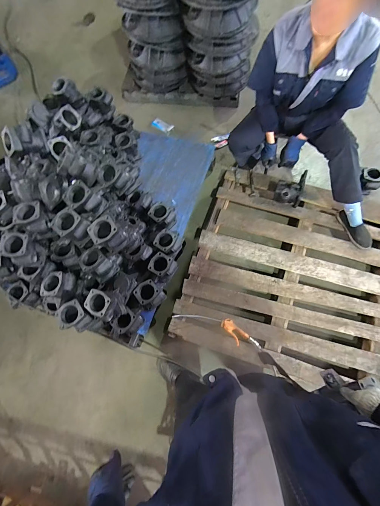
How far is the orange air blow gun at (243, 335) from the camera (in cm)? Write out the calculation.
Opposite edges: (223, 319), (259, 350)
Actual span ≈ 21.7 cm
Span in the image = sqrt((259 - 223)^2 + (350 - 319)^2) = 48 px
Focal length ≈ 250 px
Distance from the camera = focal length * actual span / span in the image = 250 * 21.7 / 48 = 113.0 cm
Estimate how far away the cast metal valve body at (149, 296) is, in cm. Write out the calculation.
Opposite edges: (138, 284), (160, 304)
Actual span ≈ 14.2 cm
Span in the image = sqrt((160 - 138)^2 + (304 - 284)^2) = 30 px
Distance from the camera = focal length * actual span / span in the image = 250 * 14.2 / 30 = 118.3 cm
